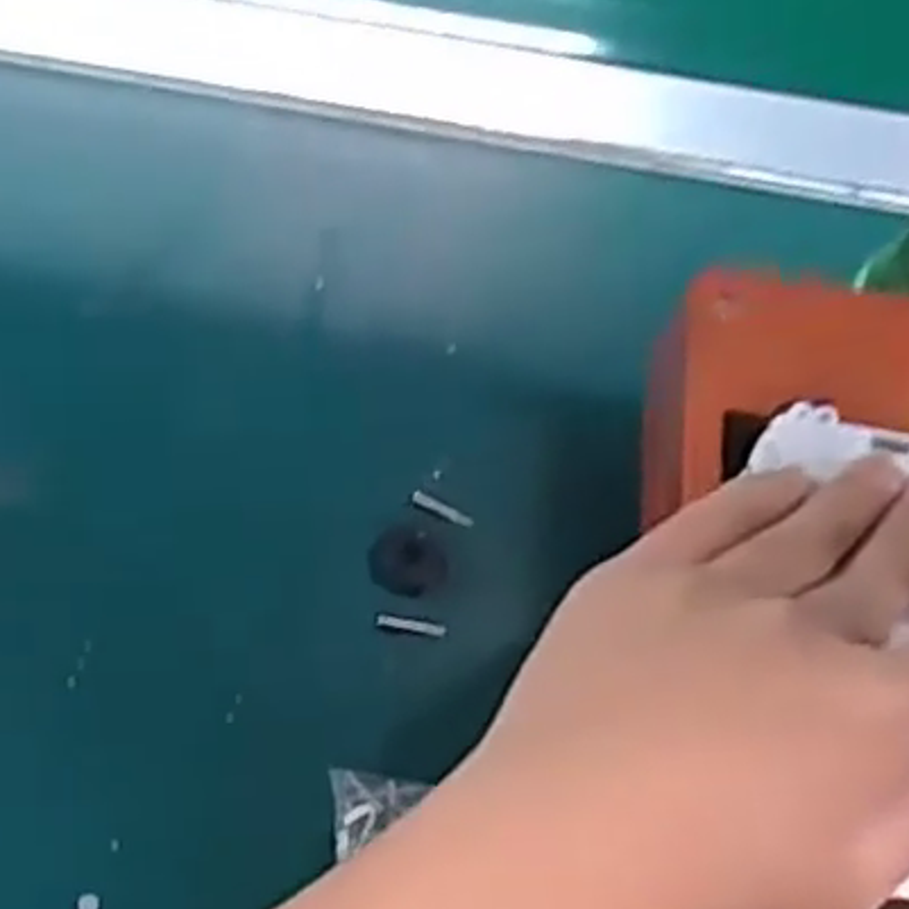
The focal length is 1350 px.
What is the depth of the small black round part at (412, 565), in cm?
38.9
